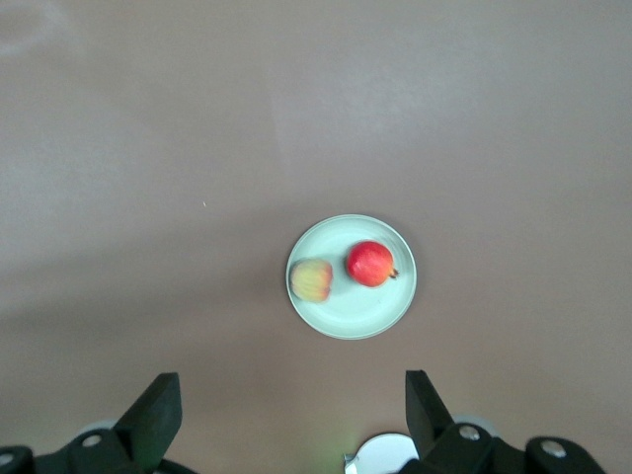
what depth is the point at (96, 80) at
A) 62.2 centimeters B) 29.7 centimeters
A) 62.2 centimeters
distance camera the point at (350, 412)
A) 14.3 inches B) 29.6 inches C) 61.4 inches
B) 29.6 inches
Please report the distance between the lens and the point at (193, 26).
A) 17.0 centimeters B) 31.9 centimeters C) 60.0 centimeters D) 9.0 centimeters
C) 60.0 centimeters
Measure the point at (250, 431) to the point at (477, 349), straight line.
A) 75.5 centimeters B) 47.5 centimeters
B) 47.5 centimeters
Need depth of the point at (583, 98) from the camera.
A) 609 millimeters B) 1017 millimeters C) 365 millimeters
A) 609 millimeters
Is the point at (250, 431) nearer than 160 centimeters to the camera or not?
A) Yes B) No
A) Yes
